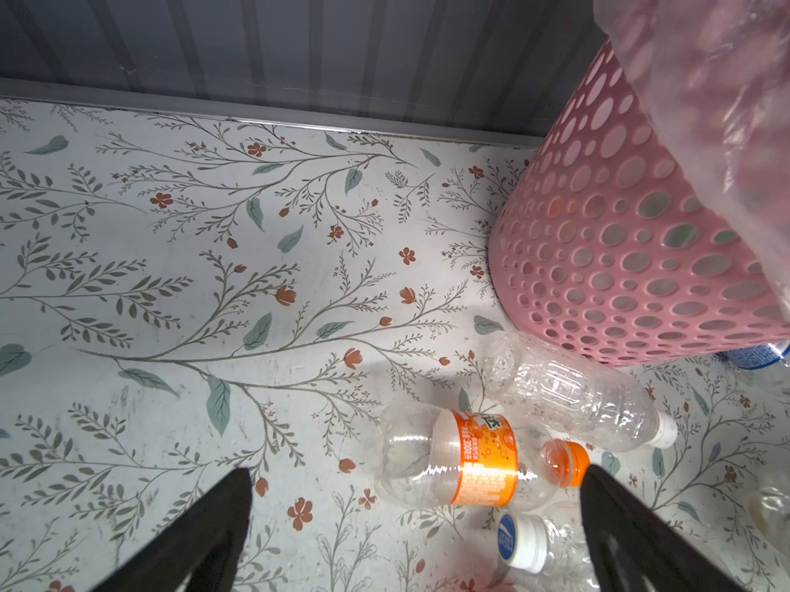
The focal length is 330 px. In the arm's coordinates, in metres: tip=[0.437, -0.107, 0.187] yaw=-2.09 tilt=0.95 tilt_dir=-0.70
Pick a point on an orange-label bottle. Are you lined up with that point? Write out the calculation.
Orange-label bottle: pixel (454, 462)
Where the gripper would land if lowered vertically: (352, 480)
Error right in the image ~ 0.056 m
Error up in the image ~ 0.010 m
Image right, in the arm's axes = (cos(yaw), sin(yaw)) = (cos(-2.09), sin(-2.09)) = (-0.496, -0.868)
Image up, in the arm's axes = (-sin(yaw), cos(yaw)) = (0.868, -0.496)
Move = error right * image right + error up * image up = 0.056 * (-0.496, -0.868) + 0.010 * (0.868, -0.496) = (-0.019, -0.054) m
New position = tip + move = (0.437, -0.107) + (-0.019, -0.054) = (0.418, -0.161) m
Length of the move = sqrt((-0.019)**2 + (-0.054)**2) = 0.057 m
Lined up (within 0.02 m)? 0.057 >= 0.02, so no
